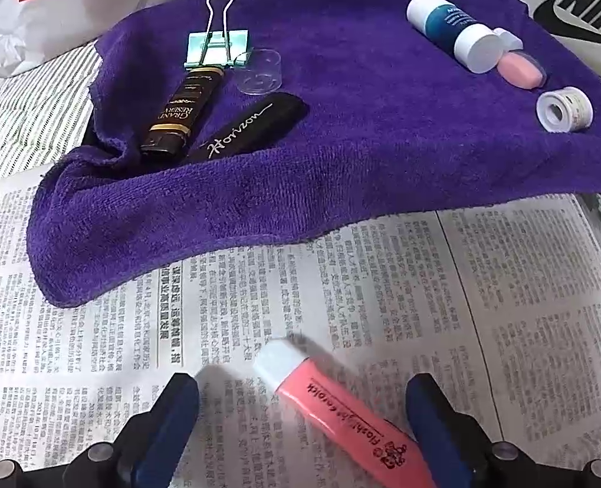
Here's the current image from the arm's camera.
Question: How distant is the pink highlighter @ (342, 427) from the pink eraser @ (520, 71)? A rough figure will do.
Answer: Roughly 25 centimeters.

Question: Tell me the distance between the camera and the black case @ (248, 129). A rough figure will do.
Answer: Roughly 16 centimeters.

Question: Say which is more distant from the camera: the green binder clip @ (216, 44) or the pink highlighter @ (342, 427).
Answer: The green binder clip.

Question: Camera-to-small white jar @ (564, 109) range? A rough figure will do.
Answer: Roughly 17 centimeters.

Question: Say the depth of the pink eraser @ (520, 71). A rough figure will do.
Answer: Roughly 20 centimeters.

